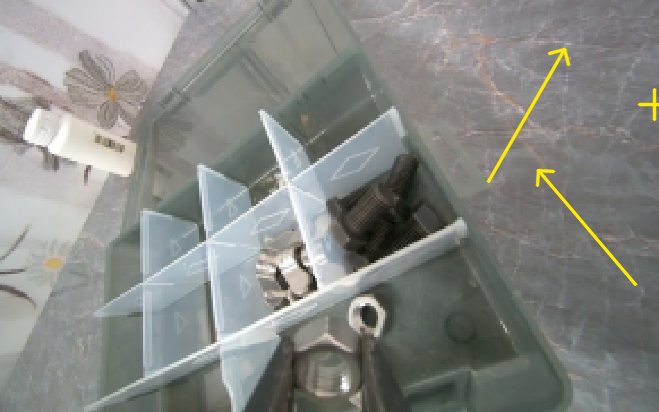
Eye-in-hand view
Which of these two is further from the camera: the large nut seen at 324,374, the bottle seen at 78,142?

bottle

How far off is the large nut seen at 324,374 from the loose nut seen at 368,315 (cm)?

8.1

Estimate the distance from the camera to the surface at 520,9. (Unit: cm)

17.7

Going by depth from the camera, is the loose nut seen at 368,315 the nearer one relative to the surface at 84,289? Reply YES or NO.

YES

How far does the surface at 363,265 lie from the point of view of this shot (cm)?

15.9

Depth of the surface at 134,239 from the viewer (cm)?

26.0

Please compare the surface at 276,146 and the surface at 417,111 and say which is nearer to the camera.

surface at 276,146

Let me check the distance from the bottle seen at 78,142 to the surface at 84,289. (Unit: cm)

19.2

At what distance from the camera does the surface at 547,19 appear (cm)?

16.7

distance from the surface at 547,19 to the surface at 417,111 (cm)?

9.3

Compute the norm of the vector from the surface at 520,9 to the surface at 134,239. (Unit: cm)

37.4

